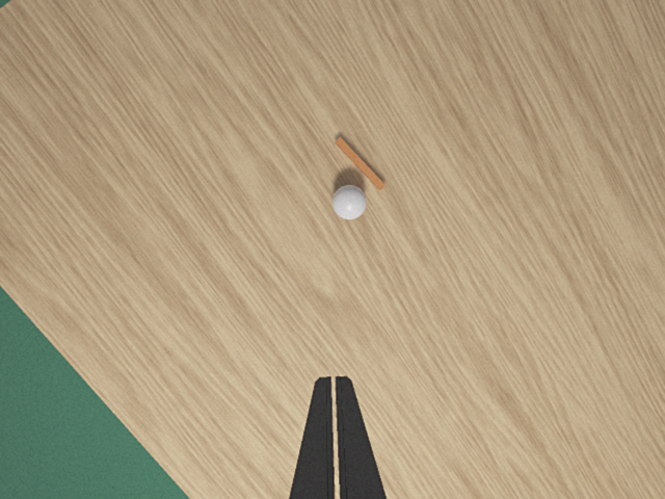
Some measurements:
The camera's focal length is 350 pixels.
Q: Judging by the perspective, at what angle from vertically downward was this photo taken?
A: 10 deg
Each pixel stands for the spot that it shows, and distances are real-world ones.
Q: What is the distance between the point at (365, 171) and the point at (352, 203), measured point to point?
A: 5.0 cm
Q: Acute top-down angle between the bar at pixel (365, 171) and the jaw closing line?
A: 47 deg
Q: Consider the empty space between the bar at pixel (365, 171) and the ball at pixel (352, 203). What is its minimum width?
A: 1.9 cm
